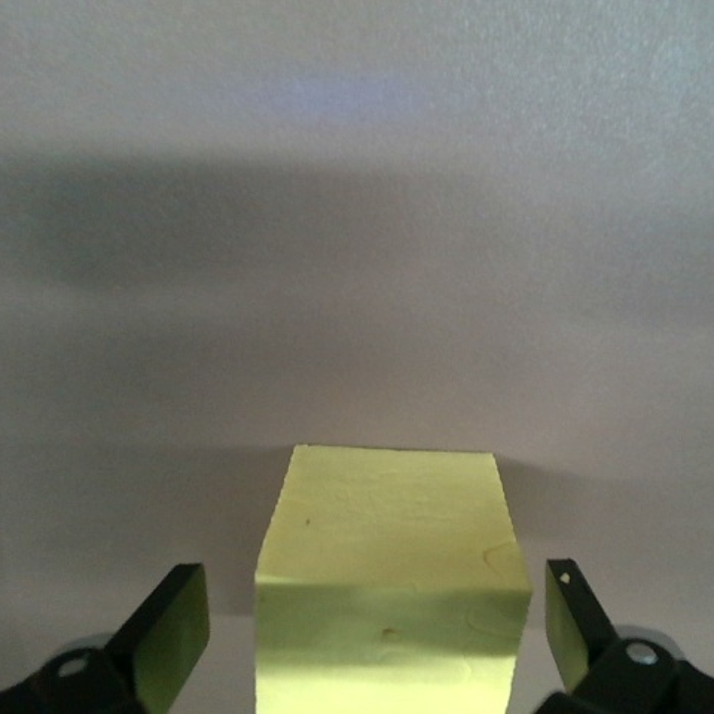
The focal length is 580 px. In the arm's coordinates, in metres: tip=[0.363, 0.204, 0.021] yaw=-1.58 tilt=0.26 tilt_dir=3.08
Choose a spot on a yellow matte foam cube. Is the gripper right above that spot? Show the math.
Yellow matte foam cube: pixel (393, 588)
Going straight down, the gripper lands at: (377, 568)
Error right in the image ≈ 0.006 m
Error up in the image ≈ 0.021 m (as if seen from straight overhead; perspective puts the point's pixel below the landing spot)
Image right, in the arm's axes = (cos(yaw), sin(yaw)) = (cos(-1.58), sin(-1.58)) = (-0.009, -1.000)
Image up, in the arm's axes = (-sin(yaw), cos(yaw)) = (1.000, -0.009)
Move = error right × image right + error up × image up = 0.006 × (-0.009, -1.000) + 0.021 × (1.000, -0.009) = (0.021, -0.006) m
New position = tip + move = (0.363, 0.204) + (0.021, -0.006) = (0.384, 0.198) m
Length of the move = √(0.021² + (-0.006)²) = 0.022 m
Lined up (within 0.02 m)? 0.022 ≥ 0.02, so no
